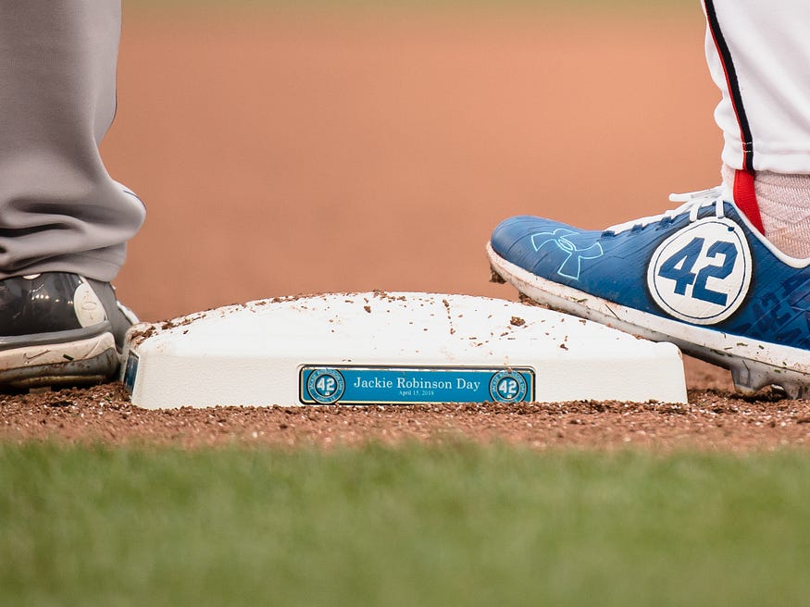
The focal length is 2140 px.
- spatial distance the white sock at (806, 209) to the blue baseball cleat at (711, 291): 0.09 meters.
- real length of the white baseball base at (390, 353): 0.38 meters.
